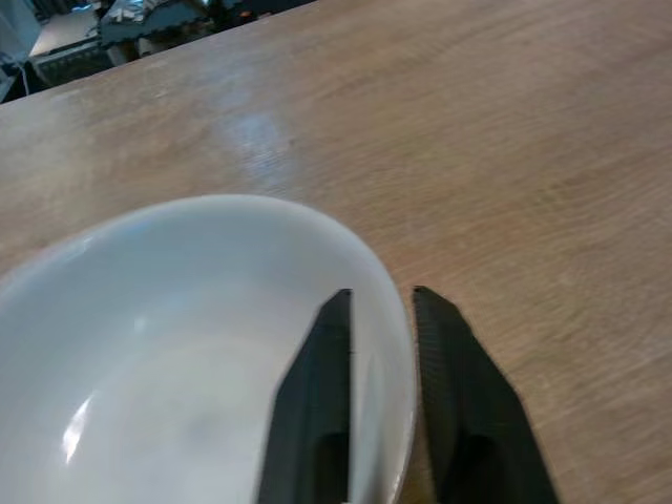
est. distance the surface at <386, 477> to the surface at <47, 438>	116mm
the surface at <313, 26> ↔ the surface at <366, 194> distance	269mm
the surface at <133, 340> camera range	153mm
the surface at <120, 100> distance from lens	357mm
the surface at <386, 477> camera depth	84mm
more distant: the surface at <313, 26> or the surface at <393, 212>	The surface at <313, 26>
